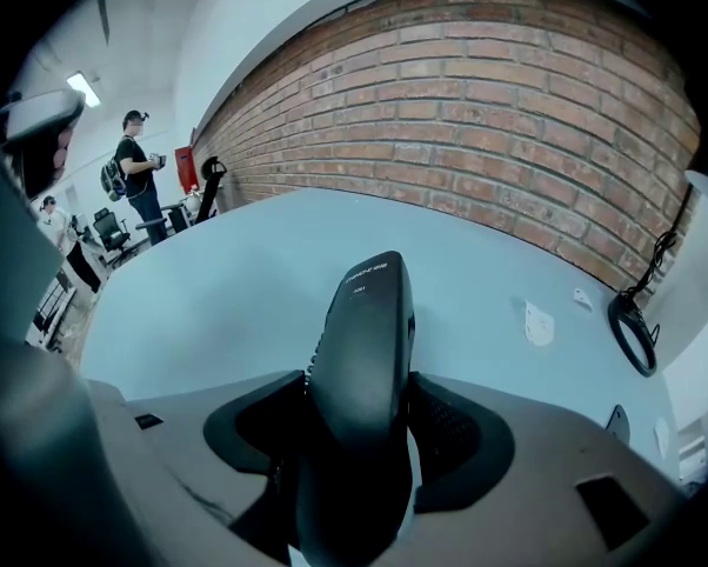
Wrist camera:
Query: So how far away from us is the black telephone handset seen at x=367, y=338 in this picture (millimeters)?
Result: 97 millimeters.
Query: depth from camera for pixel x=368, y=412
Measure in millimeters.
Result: 75 millimeters.
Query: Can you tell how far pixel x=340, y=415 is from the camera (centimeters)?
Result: 7.9 centimeters.
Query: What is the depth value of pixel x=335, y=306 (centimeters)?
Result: 12.1 centimeters.
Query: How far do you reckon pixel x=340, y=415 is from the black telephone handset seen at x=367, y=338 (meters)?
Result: 0.044 meters.
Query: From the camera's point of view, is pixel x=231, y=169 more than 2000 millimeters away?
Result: No.
